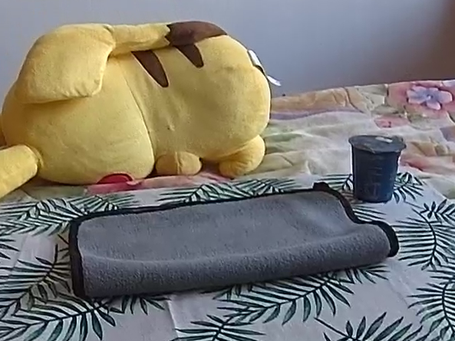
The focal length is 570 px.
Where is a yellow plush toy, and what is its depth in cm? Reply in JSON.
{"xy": [100, 102], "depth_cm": 74.2}
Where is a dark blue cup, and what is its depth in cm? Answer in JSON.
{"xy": [377, 154], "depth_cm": 60.8}
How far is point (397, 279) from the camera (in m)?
0.47
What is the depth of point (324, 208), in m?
0.59
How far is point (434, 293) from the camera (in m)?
0.45
